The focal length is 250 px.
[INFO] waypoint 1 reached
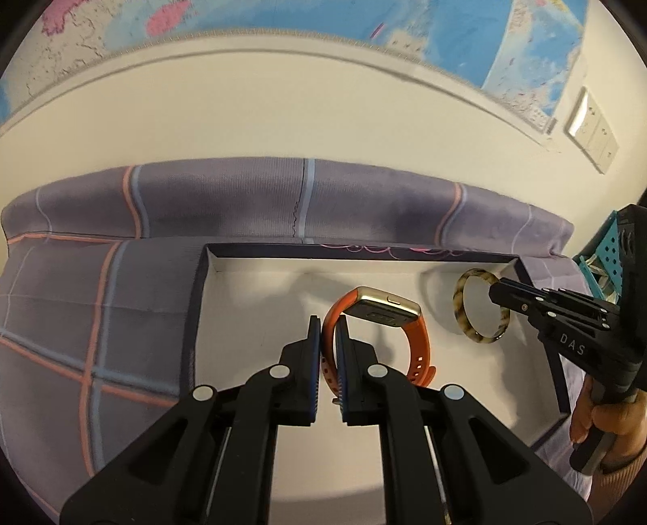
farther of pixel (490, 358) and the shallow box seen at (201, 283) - Pixel (490, 358)
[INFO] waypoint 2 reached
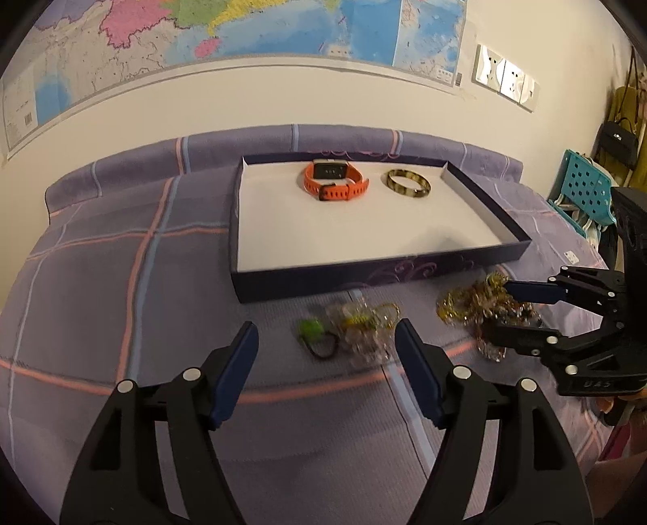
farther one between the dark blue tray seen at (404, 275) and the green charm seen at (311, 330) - The dark blue tray
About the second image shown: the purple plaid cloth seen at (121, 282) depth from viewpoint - 15.4 centimetres
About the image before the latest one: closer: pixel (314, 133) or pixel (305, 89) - Pixel (305, 89)
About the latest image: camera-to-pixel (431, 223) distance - 25.2 centimetres
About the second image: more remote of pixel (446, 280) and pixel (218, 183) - Pixel (218, 183)
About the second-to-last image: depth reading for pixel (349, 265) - 18.4 centimetres
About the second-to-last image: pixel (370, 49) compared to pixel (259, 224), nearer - Pixel (370, 49)
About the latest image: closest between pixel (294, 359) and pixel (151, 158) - Pixel (294, 359)
